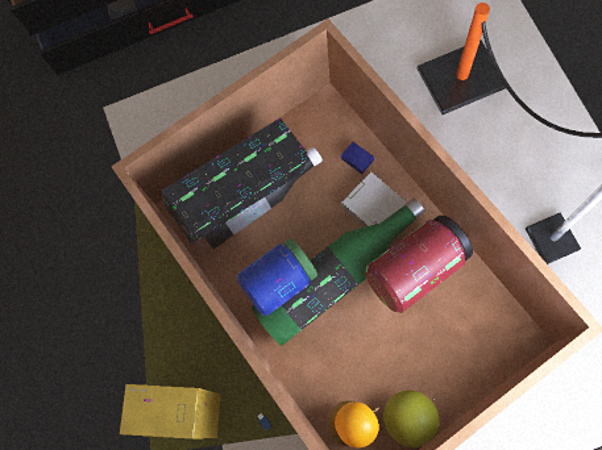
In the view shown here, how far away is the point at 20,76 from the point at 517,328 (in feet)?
5.431

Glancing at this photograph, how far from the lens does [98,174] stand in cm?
193.1

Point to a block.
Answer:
(357, 158)

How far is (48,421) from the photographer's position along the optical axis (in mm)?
1738

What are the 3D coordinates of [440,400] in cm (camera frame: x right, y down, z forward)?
(21.2, 26.8, 103.0)

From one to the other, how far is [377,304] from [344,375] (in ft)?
0.405

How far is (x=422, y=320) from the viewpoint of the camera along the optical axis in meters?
1.067

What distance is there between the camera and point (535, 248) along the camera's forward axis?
108.9 centimetres

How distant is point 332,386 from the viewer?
1048 mm

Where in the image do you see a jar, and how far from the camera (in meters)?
(277, 276), 0.951 meters

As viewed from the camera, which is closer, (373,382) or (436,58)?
(373,382)

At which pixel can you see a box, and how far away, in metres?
(235,180), 1.007 metres

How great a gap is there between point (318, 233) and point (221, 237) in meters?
0.159

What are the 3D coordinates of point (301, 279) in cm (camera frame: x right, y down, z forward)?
(0.0, 7.8, 96.1)

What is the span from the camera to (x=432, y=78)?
1.176m

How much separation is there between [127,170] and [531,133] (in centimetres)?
66.8

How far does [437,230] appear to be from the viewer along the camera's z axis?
0.981 meters

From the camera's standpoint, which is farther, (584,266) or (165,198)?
(584,266)

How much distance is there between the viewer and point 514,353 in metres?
1.042

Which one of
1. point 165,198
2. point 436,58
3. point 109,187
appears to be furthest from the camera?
point 109,187
